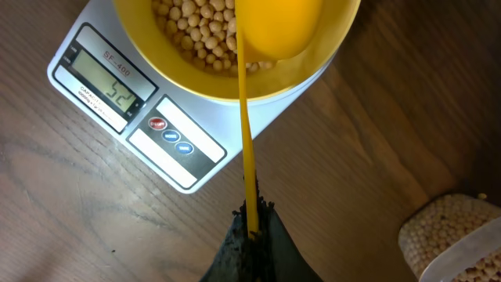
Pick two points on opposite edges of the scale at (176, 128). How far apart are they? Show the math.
True span ≈ 15.1 cm
Edge pixels: (68, 34), (227, 163)
Span in pixels = sqrt((227 - 68)^2 + (163 - 34)^2) = 205 px
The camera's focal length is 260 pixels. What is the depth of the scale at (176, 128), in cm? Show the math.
Depth = focal length * true span / span in pixels = 260 * 15.1 / 205 = 19.2 cm
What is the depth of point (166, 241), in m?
0.258
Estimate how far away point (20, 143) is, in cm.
22.6
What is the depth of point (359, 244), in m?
0.260
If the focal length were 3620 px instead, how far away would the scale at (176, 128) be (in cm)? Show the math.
Depth = focal length * true span / span in pixels = 3620 * 15.1 / 205 = 266.6 cm
